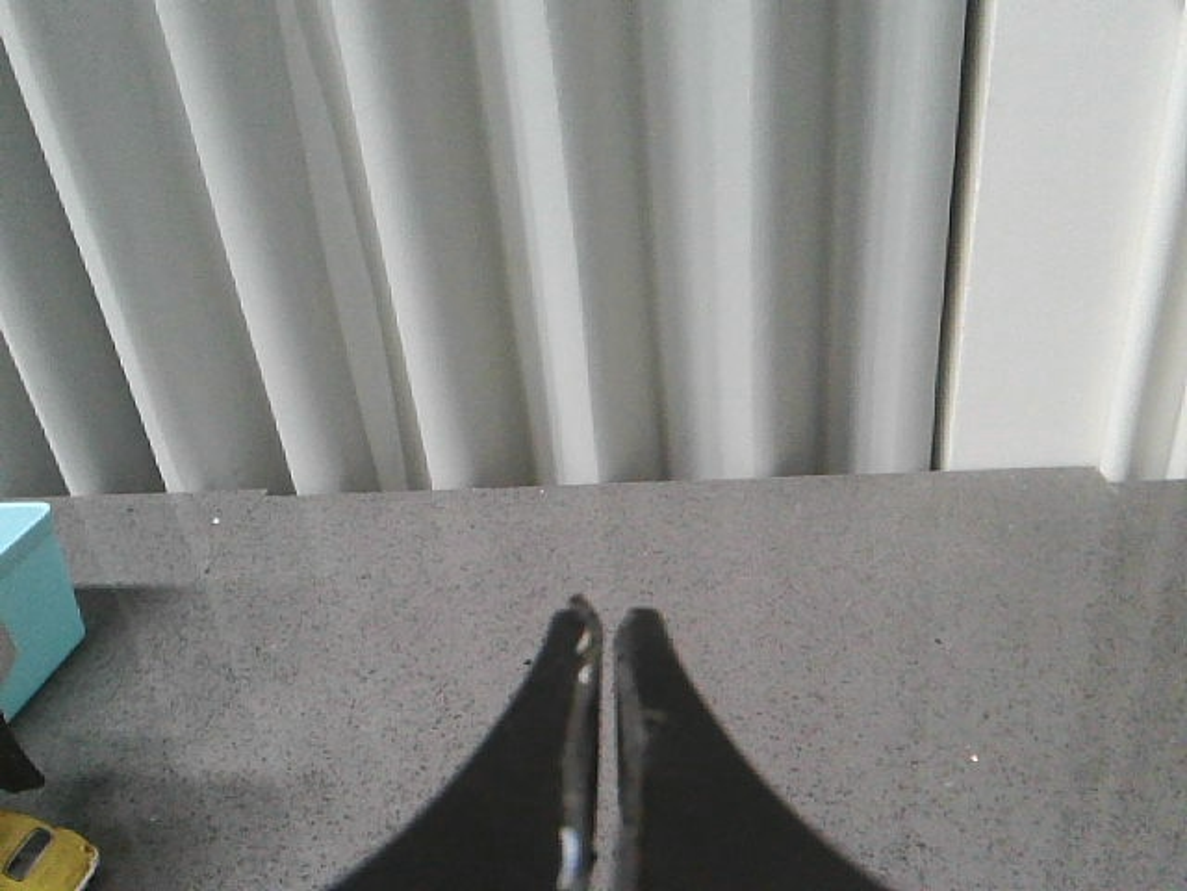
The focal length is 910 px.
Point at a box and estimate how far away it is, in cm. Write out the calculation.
Pixel: (39, 607)
Edges: (42, 503), (42, 684)
Size in pixels = 684 - 503 = 181 px
Real size ≈ 11.7 cm
Depth = focal length · real size / size in pixels = 910 · 11.7 / 181 = 58.8 cm
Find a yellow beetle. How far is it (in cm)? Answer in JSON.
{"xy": [47, 858], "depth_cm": 45.1}
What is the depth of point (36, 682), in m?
0.590
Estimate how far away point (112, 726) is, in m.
0.557
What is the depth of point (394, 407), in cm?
77.1
